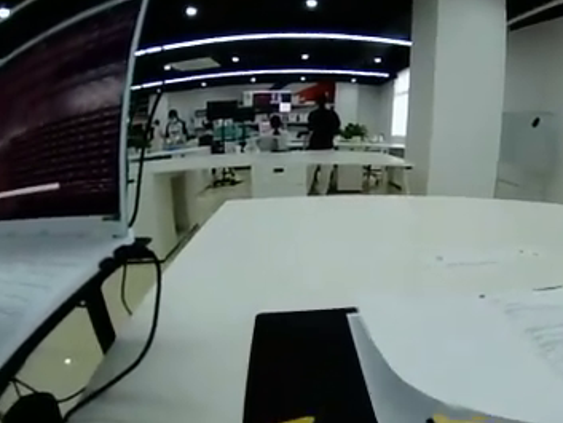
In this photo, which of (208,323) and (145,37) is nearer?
(208,323)

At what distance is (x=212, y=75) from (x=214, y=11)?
2.242 m

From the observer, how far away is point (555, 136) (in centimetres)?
234.0

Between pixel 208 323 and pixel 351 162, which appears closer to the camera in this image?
pixel 208 323

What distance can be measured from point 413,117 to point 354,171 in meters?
2.058

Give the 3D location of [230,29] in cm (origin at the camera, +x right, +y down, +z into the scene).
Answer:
(-97.7, -286.2, 475.6)

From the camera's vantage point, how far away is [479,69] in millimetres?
2428

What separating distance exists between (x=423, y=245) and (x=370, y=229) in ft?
0.468

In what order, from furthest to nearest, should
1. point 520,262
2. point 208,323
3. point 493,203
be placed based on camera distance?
point 493,203 → point 520,262 → point 208,323

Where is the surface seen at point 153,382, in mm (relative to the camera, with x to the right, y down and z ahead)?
(-139, 160, 292)

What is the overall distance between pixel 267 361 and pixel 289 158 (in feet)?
7.638

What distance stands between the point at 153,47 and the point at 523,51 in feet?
16.422

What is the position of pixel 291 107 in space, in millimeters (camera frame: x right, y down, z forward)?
(86, -1661, 5249)

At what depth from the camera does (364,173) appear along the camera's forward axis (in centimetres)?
498.9

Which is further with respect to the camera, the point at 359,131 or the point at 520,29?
the point at 359,131

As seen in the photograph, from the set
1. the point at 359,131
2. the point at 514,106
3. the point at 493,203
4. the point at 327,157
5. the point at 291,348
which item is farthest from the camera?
the point at 359,131

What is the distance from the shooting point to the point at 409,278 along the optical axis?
47.1 centimetres

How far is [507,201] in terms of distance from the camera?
1.038 meters

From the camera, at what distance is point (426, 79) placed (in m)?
2.644

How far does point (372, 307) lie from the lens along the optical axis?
1.300ft

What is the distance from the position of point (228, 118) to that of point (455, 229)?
524.9 cm

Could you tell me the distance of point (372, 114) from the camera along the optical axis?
6.343 metres

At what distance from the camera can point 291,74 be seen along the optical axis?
6.342 meters
